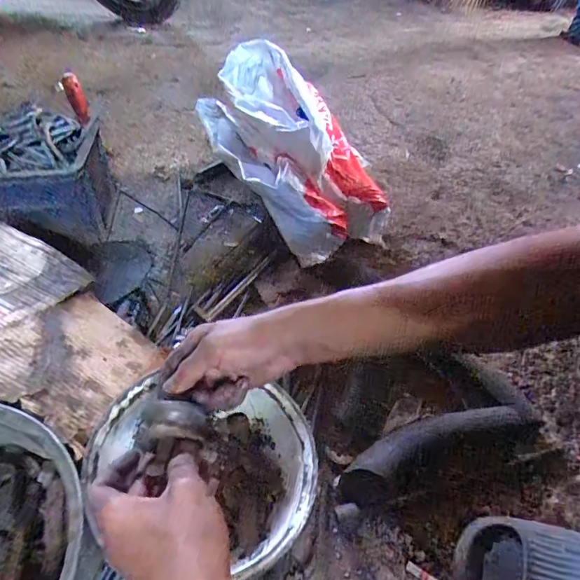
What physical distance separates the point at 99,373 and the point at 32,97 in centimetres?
128.0

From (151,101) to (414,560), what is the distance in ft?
4.41

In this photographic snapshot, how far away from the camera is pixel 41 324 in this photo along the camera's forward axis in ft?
1.55

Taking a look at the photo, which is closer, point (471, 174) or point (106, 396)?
point (106, 396)

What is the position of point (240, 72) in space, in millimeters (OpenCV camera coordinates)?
(-108, -476, 922)

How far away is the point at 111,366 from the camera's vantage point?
1.635 ft

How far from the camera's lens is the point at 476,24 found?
5.538ft

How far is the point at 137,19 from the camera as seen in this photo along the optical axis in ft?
6.06

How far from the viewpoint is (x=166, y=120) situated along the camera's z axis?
1.19 meters

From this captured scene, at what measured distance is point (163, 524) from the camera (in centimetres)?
26.4

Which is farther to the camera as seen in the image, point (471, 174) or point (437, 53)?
point (437, 53)

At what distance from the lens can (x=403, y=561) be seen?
1.524 ft

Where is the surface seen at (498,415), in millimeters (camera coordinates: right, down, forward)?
(274, 164, 553)

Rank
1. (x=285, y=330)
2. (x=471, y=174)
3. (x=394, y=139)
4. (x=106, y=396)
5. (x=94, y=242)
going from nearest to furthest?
(x=285, y=330)
(x=106, y=396)
(x=94, y=242)
(x=471, y=174)
(x=394, y=139)

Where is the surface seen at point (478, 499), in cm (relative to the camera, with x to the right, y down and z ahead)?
(23.0, 25.5, 51.3)

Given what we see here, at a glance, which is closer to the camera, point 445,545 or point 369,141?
point 445,545

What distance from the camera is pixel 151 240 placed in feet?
2.64

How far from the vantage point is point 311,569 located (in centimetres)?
45.1

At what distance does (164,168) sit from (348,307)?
2.644 ft

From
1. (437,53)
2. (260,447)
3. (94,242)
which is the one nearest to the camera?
(260,447)

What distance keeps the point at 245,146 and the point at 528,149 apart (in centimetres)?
74.0

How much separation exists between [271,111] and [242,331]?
1.690 ft

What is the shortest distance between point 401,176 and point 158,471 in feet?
2.81
